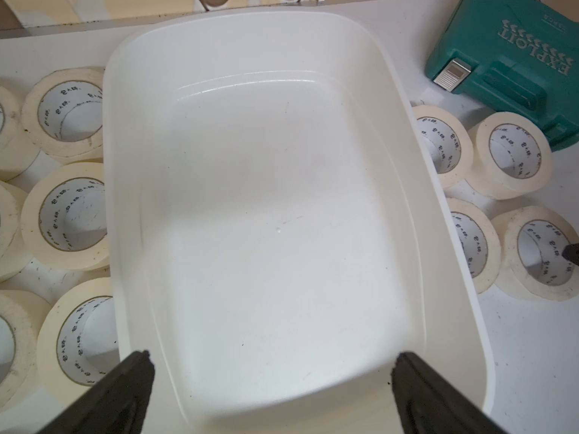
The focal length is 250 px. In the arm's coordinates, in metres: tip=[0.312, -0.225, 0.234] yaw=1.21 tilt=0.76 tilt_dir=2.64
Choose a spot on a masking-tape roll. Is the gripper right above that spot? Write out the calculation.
Masking-tape roll: pixel (537, 275)
Going straight down, the gripper lands at: (250, 319)
Error right in the picture ≈ 0.385 m
Error up in the picture ≈ 0.049 m
Picture right, in the arm's axes = (cos(yaw), sin(yaw)) = (cos(1.21), sin(1.21)) = (0.353, 0.936)
Picture up, in the arm's axes = (-sin(yaw), cos(yaw)) = (-0.936, 0.353)
Move = error right * picture right + error up * picture up = 0.385 * (0.353, 0.936) + 0.049 * (-0.936, 0.353) = (0.090, 0.378) m
Goal = tip + move = (0.312, -0.225) + (0.090, 0.378) = (0.402, 0.153) m
Distance to move = sqrt(0.090^2 + 0.378^2) = 0.389 m
Lined up (within 0.02 m)? 0.389 >= 0.02, so no
